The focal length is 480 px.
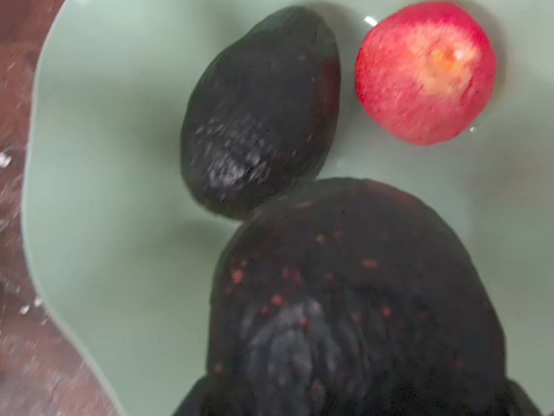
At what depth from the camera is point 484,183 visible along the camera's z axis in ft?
0.69

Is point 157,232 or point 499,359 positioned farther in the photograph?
point 157,232

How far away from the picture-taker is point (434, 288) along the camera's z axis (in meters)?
0.08

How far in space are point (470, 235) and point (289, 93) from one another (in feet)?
0.34

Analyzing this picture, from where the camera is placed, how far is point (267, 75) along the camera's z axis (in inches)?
7.08

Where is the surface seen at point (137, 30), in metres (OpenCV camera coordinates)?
(-0.056, -0.068, 0.198)

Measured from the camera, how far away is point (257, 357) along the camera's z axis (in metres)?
0.08

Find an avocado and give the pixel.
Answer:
[351,324]

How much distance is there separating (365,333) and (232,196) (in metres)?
0.12

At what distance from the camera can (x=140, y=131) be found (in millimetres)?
205

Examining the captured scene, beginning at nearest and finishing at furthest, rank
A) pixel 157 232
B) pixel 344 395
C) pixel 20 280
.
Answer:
pixel 344 395 < pixel 157 232 < pixel 20 280

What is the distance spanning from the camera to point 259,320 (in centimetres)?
8.3

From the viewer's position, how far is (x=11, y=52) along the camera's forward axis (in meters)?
0.26

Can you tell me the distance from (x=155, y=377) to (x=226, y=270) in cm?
9.9

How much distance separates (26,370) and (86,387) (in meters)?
0.03

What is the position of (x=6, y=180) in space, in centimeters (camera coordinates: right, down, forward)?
(-12.5, -1.5, 25.1)

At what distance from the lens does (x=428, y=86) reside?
0.18 m

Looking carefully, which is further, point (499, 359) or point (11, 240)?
point (11, 240)

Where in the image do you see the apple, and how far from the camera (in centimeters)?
(427, 73), 17.6 centimeters
